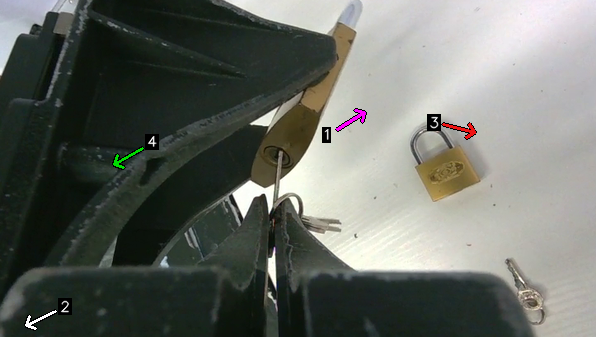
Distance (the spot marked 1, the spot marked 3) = 90 mm
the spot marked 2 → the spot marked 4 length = 59 mm
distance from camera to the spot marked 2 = 30 mm
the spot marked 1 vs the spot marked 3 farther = the spot marked 1
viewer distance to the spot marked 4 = 83 mm
